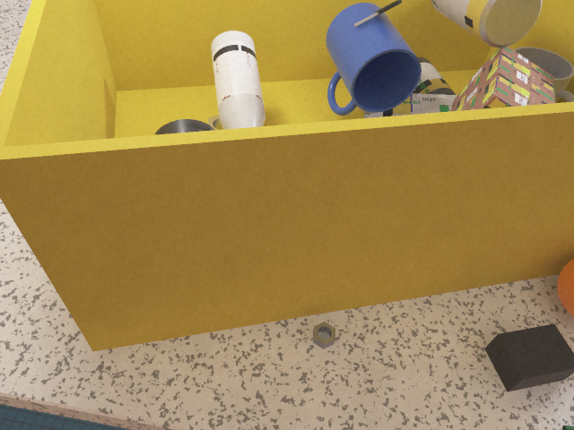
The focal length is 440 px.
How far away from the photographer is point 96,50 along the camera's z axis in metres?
0.512

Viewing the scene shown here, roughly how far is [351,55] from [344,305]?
0.274m

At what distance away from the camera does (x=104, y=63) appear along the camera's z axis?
0.556 m

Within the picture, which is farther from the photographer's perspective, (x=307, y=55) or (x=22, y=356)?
(x=307, y=55)

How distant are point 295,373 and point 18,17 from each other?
75.7 centimetres

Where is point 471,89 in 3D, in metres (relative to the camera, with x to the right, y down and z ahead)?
(0.202, -0.138, 0.486)

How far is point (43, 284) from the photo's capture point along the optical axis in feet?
1.389

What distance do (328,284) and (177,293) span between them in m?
0.128

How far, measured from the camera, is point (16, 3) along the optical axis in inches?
30.96

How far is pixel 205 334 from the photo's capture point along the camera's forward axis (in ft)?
1.317

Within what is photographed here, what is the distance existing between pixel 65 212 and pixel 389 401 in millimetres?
291

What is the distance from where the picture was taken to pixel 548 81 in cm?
46.5

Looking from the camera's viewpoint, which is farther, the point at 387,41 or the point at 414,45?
the point at 414,45

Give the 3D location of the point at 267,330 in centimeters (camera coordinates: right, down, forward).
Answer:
(-1.8, 10.6, 40.9)

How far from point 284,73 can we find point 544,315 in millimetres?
465

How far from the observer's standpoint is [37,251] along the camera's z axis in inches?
10.85

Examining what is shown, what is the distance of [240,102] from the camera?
474mm

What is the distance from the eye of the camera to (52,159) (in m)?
0.227

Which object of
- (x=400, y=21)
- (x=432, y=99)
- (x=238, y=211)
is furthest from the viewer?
(x=400, y=21)

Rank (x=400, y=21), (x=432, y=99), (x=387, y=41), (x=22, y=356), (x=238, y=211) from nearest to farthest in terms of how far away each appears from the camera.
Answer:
(x=238, y=211), (x=22, y=356), (x=387, y=41), (x=432, y=99), (x=400, y=21)

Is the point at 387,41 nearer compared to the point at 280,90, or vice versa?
the point at 387,41

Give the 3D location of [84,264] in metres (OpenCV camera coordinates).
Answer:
(-0.134, 0.033, 0.295)

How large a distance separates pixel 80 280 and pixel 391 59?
44.3 cm
